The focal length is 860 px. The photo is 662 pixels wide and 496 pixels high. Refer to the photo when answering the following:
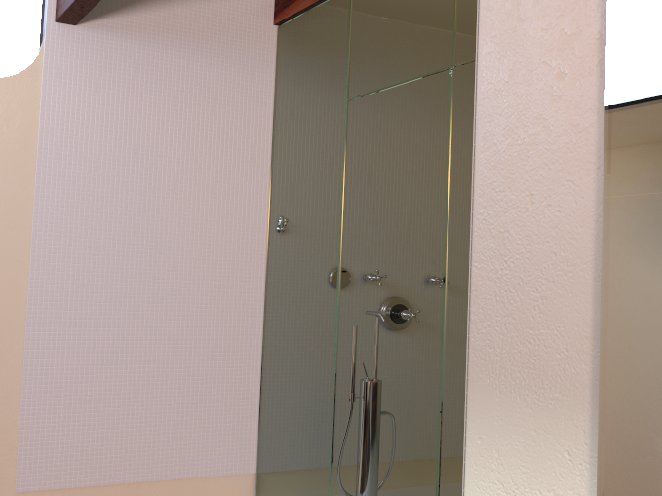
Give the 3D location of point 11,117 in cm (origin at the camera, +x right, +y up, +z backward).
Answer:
(-130, 53, -348)

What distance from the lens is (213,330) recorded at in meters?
3.89

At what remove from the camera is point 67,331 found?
3.57 meters

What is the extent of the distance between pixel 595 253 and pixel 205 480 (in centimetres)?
324

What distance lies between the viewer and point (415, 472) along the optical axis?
2.95m

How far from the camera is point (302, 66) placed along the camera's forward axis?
3852 mm

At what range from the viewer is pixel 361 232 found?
3.32m

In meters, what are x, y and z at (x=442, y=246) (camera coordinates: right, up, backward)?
(0.37, 0.01, -2.88)

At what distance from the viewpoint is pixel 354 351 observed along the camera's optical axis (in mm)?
3319

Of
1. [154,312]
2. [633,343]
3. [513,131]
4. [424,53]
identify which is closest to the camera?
[633,343]

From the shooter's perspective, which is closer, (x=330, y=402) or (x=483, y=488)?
(x=483, y=488)

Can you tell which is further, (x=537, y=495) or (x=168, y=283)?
(x=168, y=283)

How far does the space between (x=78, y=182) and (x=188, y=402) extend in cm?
108

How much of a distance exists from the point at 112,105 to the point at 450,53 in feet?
5.09

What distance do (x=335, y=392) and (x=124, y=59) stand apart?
1694mm

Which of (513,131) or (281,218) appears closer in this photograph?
(513,131)

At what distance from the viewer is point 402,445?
303cm

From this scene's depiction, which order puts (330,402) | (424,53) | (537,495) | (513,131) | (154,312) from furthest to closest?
(154,312) → (330,402) → (424,53) → (513,131) → (537,495)

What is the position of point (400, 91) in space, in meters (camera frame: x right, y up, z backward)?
(0.25, 0.57, -3.16)

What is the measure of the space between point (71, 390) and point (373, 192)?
151cm

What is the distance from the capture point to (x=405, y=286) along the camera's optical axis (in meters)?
3.05

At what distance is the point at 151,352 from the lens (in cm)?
375

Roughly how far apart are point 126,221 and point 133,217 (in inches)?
1.4
